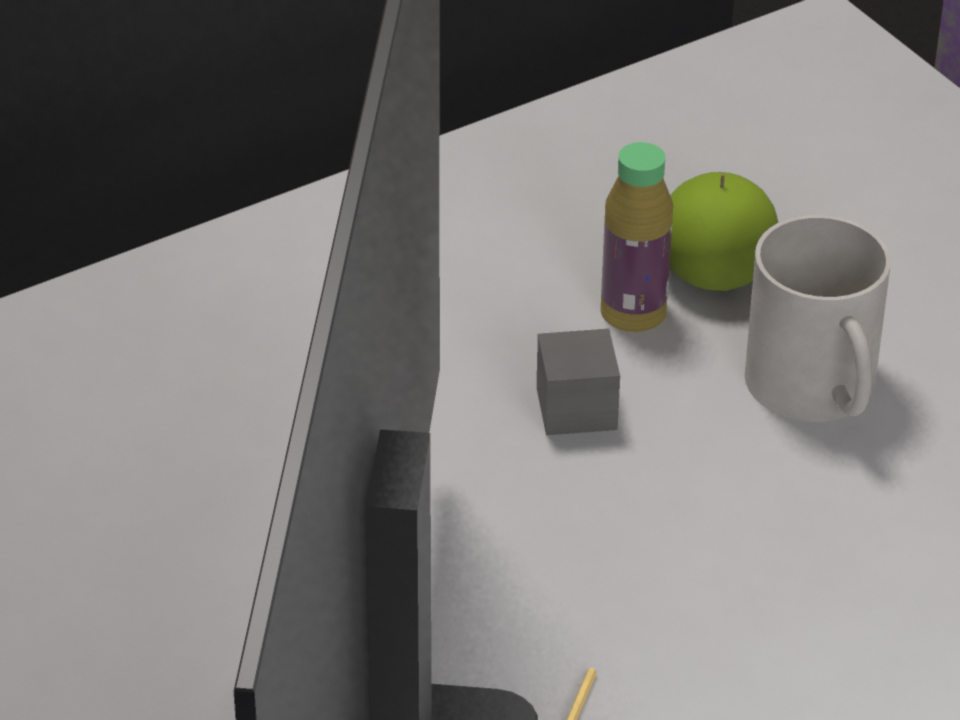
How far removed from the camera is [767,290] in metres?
1.812

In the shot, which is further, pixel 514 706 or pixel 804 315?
pixel 804 315

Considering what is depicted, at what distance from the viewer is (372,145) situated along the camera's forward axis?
132.7 cm

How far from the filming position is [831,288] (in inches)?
74.32

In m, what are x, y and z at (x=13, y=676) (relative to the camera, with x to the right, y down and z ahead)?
(-0.270, 0.184, 1.687)

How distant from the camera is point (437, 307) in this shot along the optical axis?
5.680 ft

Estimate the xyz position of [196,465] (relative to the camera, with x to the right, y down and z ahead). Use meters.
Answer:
(-0.178, 0.066, 1.823)

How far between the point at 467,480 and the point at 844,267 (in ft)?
0.929

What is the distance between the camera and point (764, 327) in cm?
183.1

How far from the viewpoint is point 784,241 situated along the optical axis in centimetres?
185.8

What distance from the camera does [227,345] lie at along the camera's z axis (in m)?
1.910

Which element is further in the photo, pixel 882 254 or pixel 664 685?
pixel 882 254

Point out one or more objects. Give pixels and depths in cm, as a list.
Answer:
- mug (816,334): 181.0 cm

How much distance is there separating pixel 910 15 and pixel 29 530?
7.047ft

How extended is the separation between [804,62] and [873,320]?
15.30 inches

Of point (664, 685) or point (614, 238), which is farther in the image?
point (614, 238)

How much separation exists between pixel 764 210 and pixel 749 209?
0.013 meters

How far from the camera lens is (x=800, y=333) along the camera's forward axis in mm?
1812
